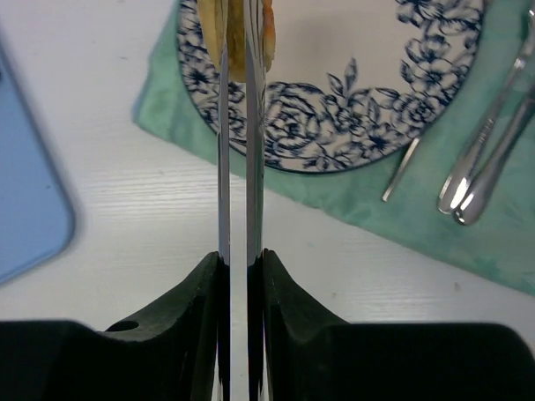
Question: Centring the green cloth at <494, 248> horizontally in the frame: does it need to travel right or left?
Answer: Left

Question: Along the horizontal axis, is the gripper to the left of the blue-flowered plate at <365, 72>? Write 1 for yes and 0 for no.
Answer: 1

